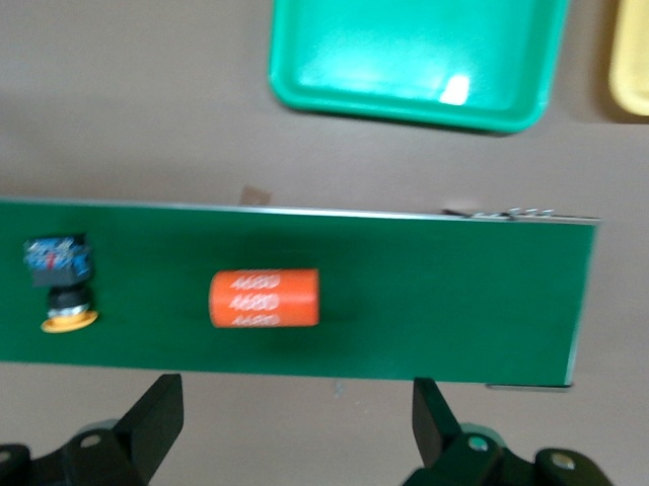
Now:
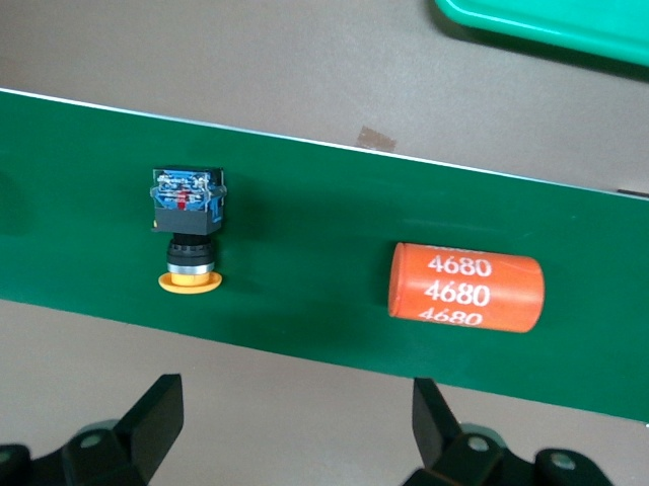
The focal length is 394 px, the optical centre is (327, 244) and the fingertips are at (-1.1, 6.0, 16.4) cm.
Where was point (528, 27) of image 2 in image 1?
[345, 105]
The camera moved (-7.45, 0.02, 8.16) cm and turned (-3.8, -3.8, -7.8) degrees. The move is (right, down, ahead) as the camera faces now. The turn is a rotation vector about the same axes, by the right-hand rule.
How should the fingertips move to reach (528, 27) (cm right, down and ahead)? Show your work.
Same point in image 1: (345, 105)
Lens distortion: small
Corrected for the turn = (345, 105) rotated by (3.8, 3.8, 7.8) degrees = (393, 80)
Shift in x = 393 - 528 = -135 px
Pixels from centre = 393 - 327 = 66 px
Depth = (focal length * move right - pixels from centre * move ahead) / shift = (394 * (-7.45) - 66 * 8.16) / (-135) = (-2935.3 - 538.56) / (-135) = -3473.86 / (-135) = 25.7 cm
Right of the camera ≈ 13.3 cm
Down from the camera ≈ -14.3 cm
From the fingertips = (right, down, depth) - fingertips = (13.3, -14.3, 25.7) - (-1.1, 6.0, 16.4) = (14.4, -20.3, 9.3) cm
Between the fingers? no
